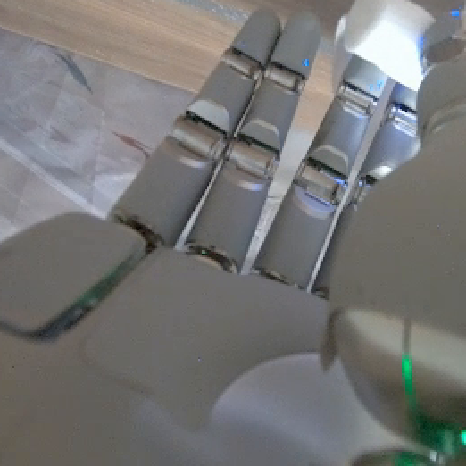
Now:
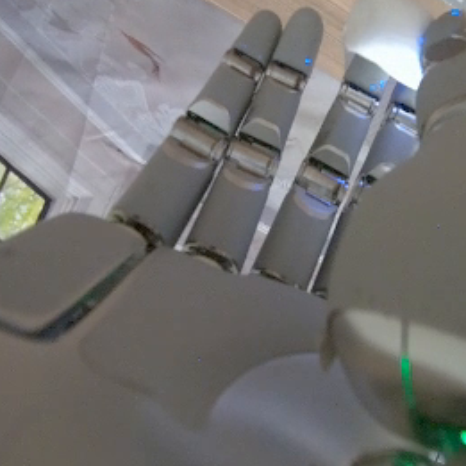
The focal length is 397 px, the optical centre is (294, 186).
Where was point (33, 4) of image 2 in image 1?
[34, 125]
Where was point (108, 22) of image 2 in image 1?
[99, 126]
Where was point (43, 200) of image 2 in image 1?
hidden
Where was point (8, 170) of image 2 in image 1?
hidden
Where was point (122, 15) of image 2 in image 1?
[111, 117]
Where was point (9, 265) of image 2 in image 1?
on the gripper
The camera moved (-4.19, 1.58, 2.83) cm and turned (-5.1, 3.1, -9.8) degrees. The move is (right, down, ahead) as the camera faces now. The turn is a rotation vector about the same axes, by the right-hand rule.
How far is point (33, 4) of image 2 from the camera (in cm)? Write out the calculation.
In image 1: (34, 125)
Lens distortion: small, but non-square pixels can throw off triangulation
Depth by eye ≈ 43.5 cm
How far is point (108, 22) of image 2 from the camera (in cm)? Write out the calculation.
In image 1: (99, 126)
Lens distortion: small, but non-square pixels can throw off triangulation
Depth by eye ≈ 44.8 cm
